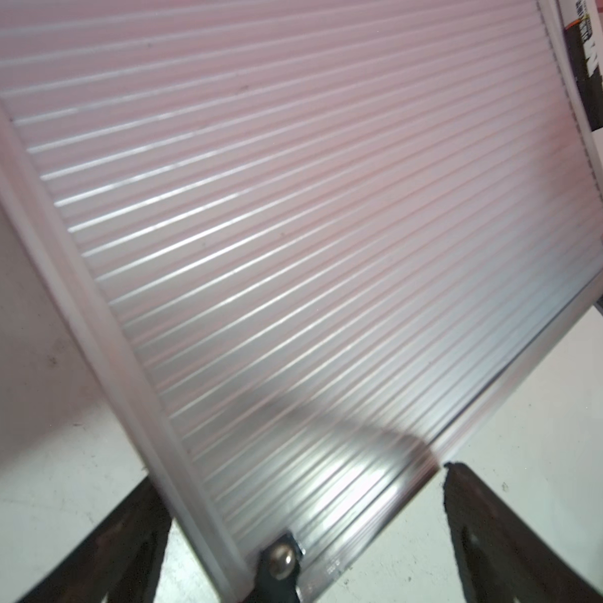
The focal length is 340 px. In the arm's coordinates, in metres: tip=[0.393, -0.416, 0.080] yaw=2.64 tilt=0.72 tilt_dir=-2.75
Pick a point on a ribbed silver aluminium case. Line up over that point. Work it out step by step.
Ribbed silver aluminium case: pixel (289, 235)
Going straight down, the gripper lands at: (303, 487)
Offset right in the picture ≈ -0.009 m
Offset up in the picture ≈ 0.065 m
Picture right, in the arm's axes = (cos(yaw), sin(yaw)) = (cos(2.64), sin(2.64)) = (-0.877, 0.481)
Picture up, in the arm's axes = (-sin(yaw), cos(yaw)) = (-0.481, -0.877)
Move = offset right × picture right + offset up × picture up = -0.009 × (-0.877, 0.481) + 0.065 × (-0.481, -0.877) = (-0.023, -0.061) m
New position = tip + move = (0.393, -0.416) + (-0.023, -0.061) = (0.370, -0.477) m
Length of the move = √((-0.023)² + (-0.061)²) = 0.065 m
Lined up before the move (within 0.02 m)? 0.065 ≥ 0.02, so no
